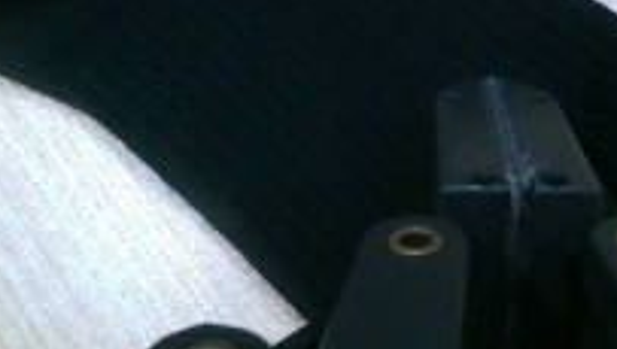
* **the spot at (572,80) z distance from camera:** 9.1 cm.
* **the spot at (448,159) z distance from camera:** 7.9 cm.
* **the spot at (193,174) z distance from camera:** 12.1 cm.
